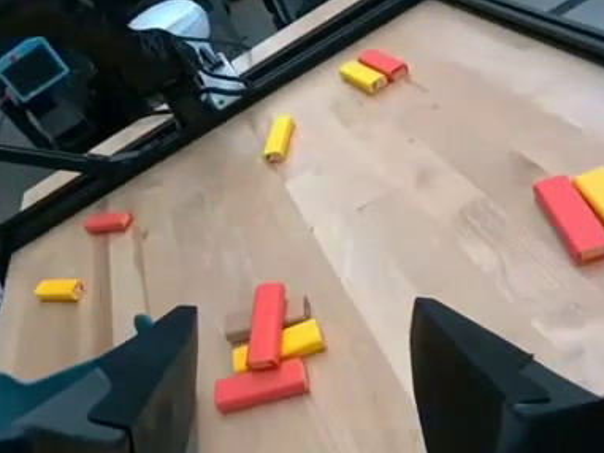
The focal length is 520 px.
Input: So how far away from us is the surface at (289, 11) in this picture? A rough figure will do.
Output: 2255 millimeters
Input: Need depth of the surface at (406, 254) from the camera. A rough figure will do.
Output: 440 millimeters
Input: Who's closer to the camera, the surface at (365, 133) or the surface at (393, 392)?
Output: The surface at (393, 392)
